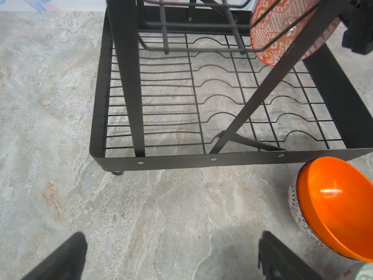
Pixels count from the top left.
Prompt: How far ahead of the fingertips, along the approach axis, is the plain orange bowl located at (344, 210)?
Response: Around 116 mm.

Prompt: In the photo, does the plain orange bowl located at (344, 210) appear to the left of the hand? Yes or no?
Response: No.

